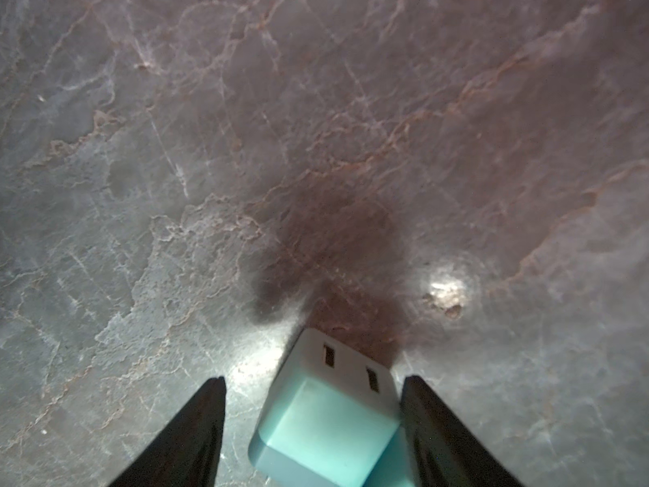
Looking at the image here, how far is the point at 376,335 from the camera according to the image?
0.11m

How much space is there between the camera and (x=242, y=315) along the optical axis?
0.12m

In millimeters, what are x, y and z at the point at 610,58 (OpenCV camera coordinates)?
(85, -52, 86)

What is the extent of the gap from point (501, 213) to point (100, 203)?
0.15 m

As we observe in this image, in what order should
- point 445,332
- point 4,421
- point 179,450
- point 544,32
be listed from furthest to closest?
1. point 4,421
2. point 445,332
3. point 544,32
4. point 179,450

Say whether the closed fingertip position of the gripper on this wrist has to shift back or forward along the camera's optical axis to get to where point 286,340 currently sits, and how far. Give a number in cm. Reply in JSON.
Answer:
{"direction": "forward", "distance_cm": 2.0}

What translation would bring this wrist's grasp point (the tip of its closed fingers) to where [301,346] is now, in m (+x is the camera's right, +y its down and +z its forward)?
(-0.004, -0.014, 0.003)

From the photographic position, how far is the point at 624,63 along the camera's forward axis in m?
0.09

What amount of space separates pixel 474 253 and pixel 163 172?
121 mm

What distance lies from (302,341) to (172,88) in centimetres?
9.9

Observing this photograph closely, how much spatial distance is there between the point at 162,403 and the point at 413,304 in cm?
12.6

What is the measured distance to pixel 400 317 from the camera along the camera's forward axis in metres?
0.11

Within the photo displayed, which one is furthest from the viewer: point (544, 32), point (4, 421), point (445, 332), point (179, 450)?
point (4, 421)

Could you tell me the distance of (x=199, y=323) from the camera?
0.12 m

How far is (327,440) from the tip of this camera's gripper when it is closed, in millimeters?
14

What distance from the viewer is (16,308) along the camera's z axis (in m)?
0.12

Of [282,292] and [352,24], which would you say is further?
[282,292]

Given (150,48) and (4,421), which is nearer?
(150,48)

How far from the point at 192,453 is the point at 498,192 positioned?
11.9 centimetres

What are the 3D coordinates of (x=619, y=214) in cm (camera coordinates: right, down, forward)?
(9.7, -0.9, 9.5)

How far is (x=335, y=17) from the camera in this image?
87mm

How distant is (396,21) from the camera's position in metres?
0.09

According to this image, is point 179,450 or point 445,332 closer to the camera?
point 179,450

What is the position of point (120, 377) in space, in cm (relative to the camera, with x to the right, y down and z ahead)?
(-9.9, 6.1, 12.7)

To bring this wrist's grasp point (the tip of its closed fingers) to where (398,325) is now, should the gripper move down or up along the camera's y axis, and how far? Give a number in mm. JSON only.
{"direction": "up", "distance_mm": 19}

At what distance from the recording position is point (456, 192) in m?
0.10
